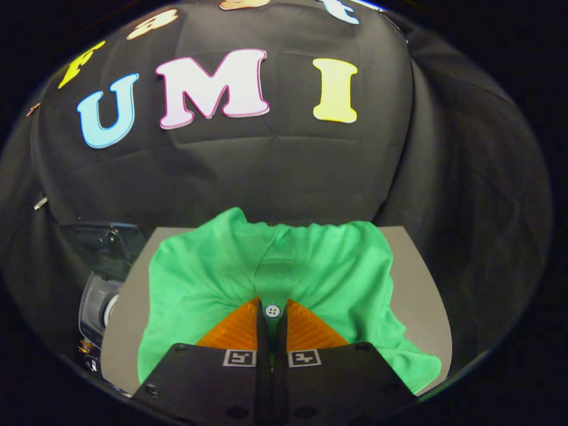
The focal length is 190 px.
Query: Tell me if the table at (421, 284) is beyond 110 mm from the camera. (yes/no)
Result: yes
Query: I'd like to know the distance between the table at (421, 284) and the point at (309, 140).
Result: 568 mm
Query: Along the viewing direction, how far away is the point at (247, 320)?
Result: 98 mm
